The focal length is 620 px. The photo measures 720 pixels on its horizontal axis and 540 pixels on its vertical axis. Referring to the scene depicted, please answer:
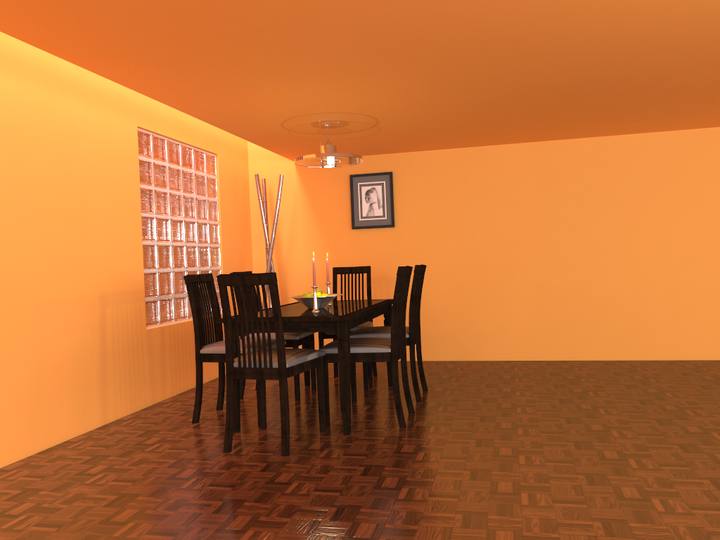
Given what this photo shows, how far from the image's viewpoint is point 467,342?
5.03 metres

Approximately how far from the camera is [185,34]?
7.73 feet

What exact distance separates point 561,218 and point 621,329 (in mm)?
959

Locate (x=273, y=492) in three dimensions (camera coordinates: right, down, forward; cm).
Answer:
(-32, 81, 228)

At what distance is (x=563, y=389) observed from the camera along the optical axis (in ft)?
12.6

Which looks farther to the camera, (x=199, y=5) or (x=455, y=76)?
(x=455, y=76)

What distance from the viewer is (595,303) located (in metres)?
4.79

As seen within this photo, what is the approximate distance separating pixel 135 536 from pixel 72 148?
2093mm

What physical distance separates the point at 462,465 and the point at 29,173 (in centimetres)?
236

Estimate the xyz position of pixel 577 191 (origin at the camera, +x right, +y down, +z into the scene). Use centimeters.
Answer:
(168, -60, 481)

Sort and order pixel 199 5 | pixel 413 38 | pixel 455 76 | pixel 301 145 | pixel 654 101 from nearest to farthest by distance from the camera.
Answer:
1. pixel 199 5
2. pixel 413 38
3. pixel 455 76
4. pixel 654 101
5. pixel 301 145

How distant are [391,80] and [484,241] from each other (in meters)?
2.21

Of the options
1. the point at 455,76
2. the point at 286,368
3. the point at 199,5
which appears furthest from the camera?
the point at 455,76

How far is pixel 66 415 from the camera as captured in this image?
10.2ft

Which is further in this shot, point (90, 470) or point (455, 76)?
point (455, 76)

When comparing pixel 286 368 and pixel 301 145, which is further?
pixel 301 145

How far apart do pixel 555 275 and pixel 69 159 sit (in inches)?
138

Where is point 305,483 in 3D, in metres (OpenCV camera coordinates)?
(-0.21, 0.81, 2.36)

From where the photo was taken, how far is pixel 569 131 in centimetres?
452

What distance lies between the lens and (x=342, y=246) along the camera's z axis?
5256 mm

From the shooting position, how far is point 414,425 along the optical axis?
3.14 meters

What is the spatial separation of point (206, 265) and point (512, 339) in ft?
8.01

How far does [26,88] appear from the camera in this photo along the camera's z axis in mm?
2931
